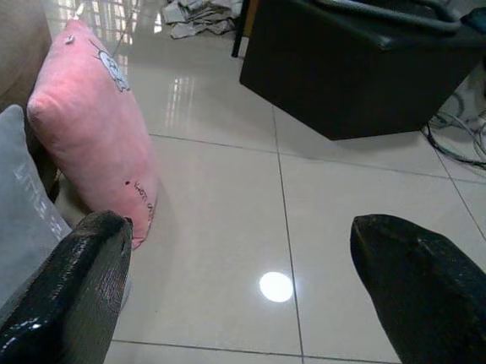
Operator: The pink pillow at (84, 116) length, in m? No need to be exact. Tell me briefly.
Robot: 0.33 metres end to end.
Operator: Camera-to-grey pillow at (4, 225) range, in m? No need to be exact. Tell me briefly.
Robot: The grey pillow at (4, 225) sits about 0.36 metres away.
